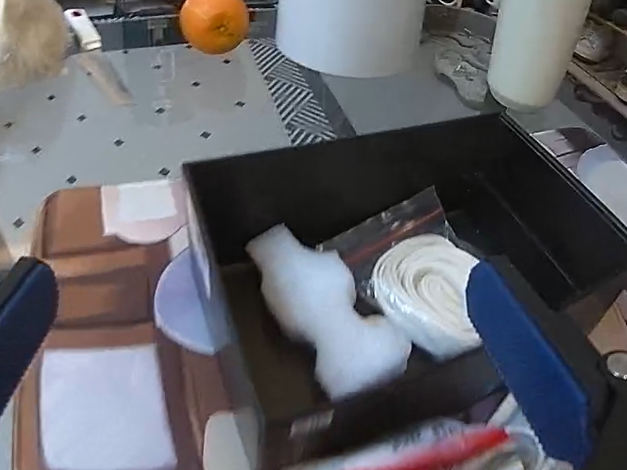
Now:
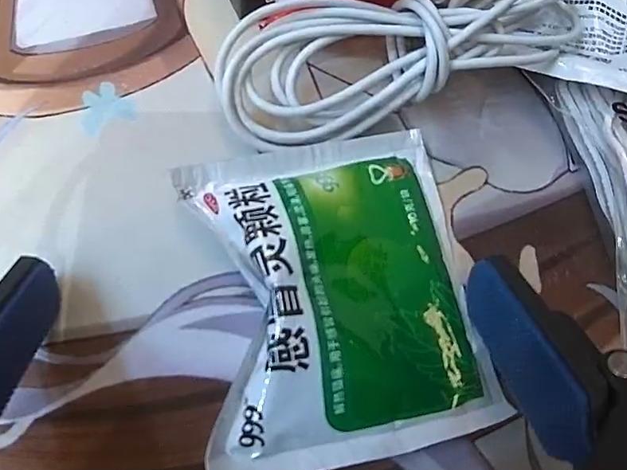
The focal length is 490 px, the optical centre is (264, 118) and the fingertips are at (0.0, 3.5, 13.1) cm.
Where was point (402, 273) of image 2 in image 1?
out of view
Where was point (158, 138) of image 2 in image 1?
out of view
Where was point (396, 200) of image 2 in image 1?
out of view
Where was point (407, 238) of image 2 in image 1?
out of view
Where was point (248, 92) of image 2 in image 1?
out of view
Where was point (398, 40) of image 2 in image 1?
out of view
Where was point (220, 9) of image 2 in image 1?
[237, 468]
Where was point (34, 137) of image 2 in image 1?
out of view
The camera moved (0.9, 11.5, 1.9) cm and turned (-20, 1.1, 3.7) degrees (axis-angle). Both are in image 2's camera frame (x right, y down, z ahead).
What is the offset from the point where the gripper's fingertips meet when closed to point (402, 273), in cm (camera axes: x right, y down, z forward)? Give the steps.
Match in image 1: out of view, so can't triangulate
Depth by eye: about 10.6 cm
Right of the camera: about 3.2 cm
Down from the camera: about 3.6 cm
From the fingertips = (right, down, depth) - fingertips = (3.2, 3.6, 10.6) - (0.0, 3.5, 13.1) = (3.2, 0.1, -2.5) cm
If I closed now, would that point be between the fingertips? maybe
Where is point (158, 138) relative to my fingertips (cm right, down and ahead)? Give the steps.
Match in image 1: out of view, so can't triangulate
Depth by eye: about 14.2 cm
Right of the camera = (x - centre x) * depth / focal length = (158 - 264) * 14.2 / 490 = -3.1 cm
Down from the camera = (y - centre y) * depth / focal length = (138 - 118) * 14.2 / 490 = 0.6 cm
From the fingertips = (right, down, depth) - fingertips = (-3.1, 0.6, 14.2) - (0.0, 3.5, 13.1) = (-3.1, -2.9, 1.1) cm
If I closed now, would that point be between the fingertips? no
